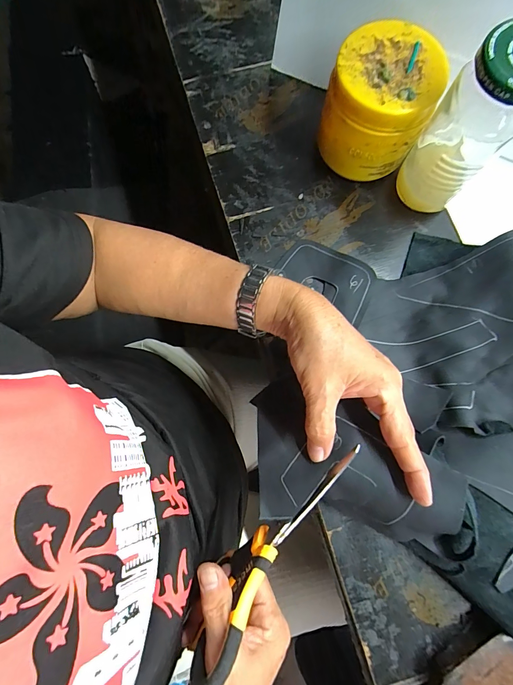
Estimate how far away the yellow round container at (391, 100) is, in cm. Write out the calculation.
Edges: (415, 24), (340, 176)
Actual size ≈ 15.9 cm
Size in pixels = √((415 - 340)² + (176 - 24)²) = 169 px
Focal length ≈ 320 px
Distance from the camera = focal length × actual size / size in pixels = 320 × 15.9 / 169 = 30.1 cm
